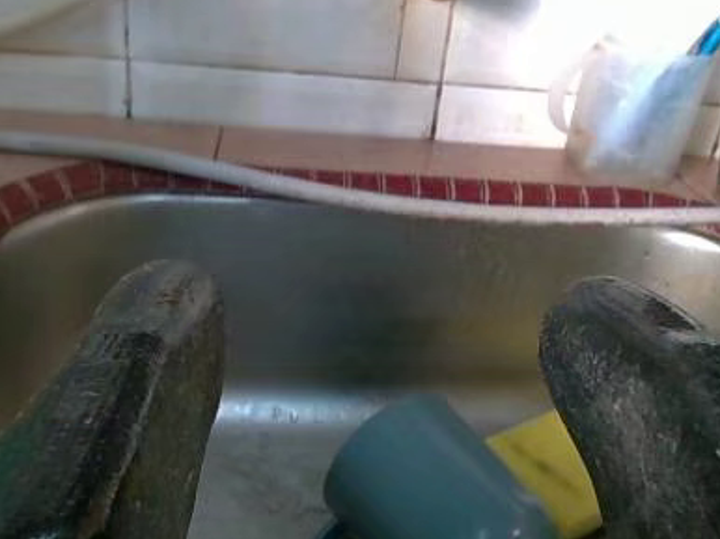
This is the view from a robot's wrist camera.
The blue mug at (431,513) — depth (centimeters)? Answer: The blue mug at (431,513) lies at roughly 33.5 cm from the camera.
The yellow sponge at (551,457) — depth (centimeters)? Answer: The yellow sponge at (551,457) lies at roughly 41.8 cm from the camera.
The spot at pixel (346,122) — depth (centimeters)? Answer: The spot at pixel (346,122) lies at roughly 46.5 cm from the camera.
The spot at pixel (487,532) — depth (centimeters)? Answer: The spot at pixel (487,532) lies at roughly 32.6 cm from the camera.
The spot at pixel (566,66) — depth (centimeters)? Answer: The spot at pixel (566,66) lies at roughly 46.5 cm from the camera.
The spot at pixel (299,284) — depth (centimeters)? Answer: The spot at pixel (299,284) lies at roughly 41.3 cm from the camera.
